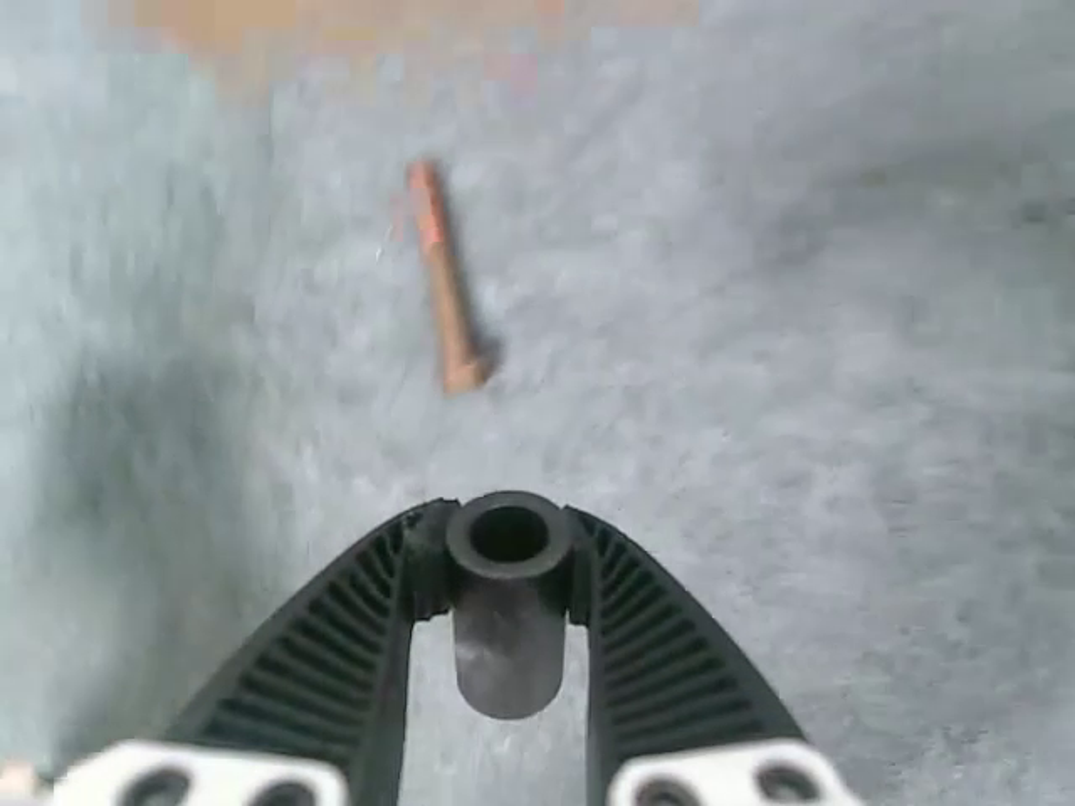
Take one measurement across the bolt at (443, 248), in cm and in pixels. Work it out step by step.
Real span ≈ 8.0 cm
Endpoints: (428, 161), (468, 390)
Span in pixels = √((468 - 428)² + (390 - 161)²) = 232 px
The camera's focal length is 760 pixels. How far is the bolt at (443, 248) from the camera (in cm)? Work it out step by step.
Depth = focal length · real span / span in pixels = 760 · 8.0 / 232 = 26.2 cm
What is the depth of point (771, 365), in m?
0.259
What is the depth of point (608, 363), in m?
0.264
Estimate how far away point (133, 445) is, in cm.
28.2
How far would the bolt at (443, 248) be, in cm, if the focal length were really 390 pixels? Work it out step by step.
Depth = focal length · real span / span in pixels = 390 · 8.0 / 232 = 13.4 cm
